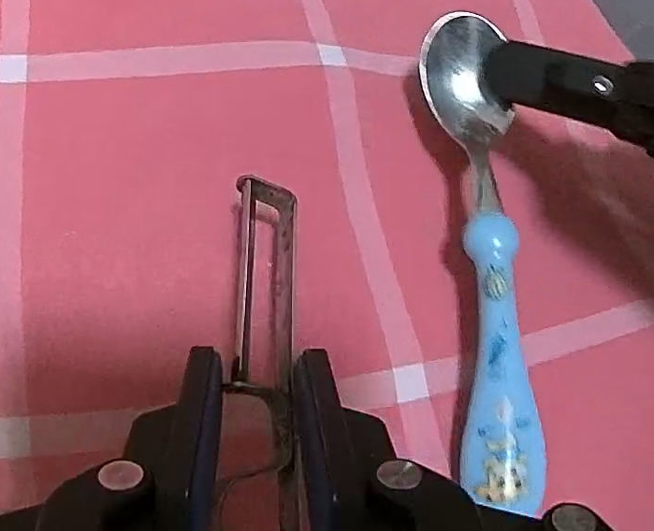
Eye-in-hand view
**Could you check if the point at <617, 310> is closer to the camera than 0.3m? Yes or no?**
yes

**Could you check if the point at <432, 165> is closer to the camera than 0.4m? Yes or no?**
yes

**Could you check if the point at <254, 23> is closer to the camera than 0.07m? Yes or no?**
no

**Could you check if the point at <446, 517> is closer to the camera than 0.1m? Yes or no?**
yes

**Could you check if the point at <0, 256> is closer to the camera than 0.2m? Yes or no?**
yes

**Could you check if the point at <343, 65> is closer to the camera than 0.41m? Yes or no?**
yes

